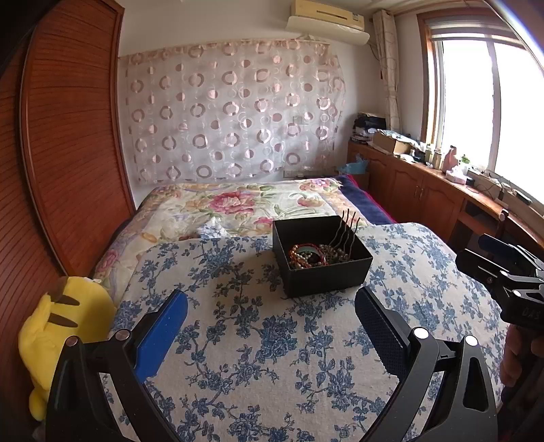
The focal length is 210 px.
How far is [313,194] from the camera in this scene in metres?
1.320

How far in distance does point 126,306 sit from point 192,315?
0.395 feet

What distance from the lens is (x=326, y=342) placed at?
0.228m

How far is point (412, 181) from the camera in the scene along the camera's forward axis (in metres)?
1.335

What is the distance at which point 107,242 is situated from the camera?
829 mm

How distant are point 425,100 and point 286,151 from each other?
1.581m

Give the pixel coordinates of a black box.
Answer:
(321, 255)

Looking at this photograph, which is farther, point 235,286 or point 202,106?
point 202,106

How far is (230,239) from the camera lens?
40.6cm

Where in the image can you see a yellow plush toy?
(58, 326)

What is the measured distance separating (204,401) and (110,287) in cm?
59.1

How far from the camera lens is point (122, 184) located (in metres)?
1.018

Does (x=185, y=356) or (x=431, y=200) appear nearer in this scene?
(x=185, y=356)

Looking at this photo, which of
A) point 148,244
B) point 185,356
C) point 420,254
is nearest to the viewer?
point 185,356

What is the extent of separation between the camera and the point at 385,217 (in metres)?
1.066

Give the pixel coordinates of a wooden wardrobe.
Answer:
(68, 136)

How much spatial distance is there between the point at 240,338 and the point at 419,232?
1.555ft

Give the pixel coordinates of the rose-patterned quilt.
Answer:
[235,204]

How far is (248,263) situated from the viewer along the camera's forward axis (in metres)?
0.355

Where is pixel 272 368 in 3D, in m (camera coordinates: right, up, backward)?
(0.001, -0.155, -0.202)

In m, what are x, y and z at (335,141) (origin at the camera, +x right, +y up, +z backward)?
(0.704, 0.997, -2.090)

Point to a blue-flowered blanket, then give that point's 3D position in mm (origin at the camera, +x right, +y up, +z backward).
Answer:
[272,354], at (1, -145, -218)
